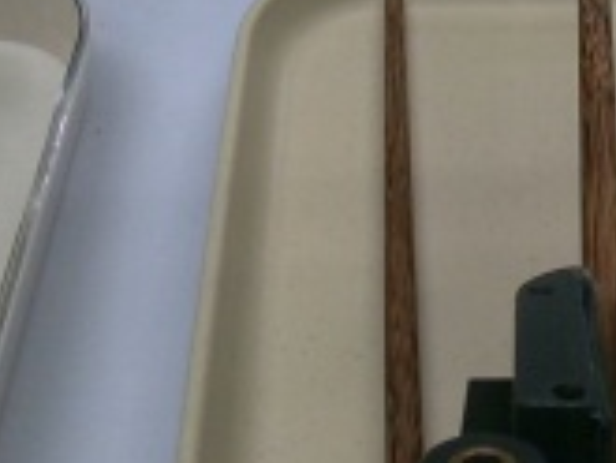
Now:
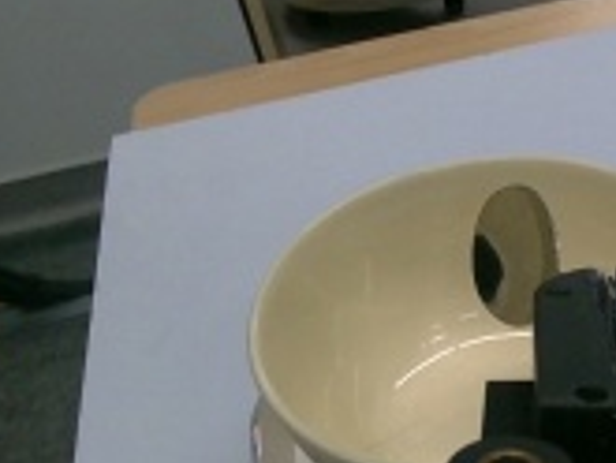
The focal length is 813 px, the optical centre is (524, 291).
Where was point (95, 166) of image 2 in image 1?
out of view
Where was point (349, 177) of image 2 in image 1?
out of view
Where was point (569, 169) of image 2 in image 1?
out of view
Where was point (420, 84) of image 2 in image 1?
out of view
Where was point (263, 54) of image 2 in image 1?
out of view
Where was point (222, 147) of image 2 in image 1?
out of view
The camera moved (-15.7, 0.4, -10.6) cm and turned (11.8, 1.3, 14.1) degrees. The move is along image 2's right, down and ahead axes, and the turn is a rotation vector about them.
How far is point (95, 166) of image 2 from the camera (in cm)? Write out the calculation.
Match in image 1: out of view, so can't triangulate
Estimated depth ≈ 143.8 cm
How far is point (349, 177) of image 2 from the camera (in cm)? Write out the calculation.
Match in image 1: out of view, so can't triangulate
Estimated depth ≈ 37.2 cm
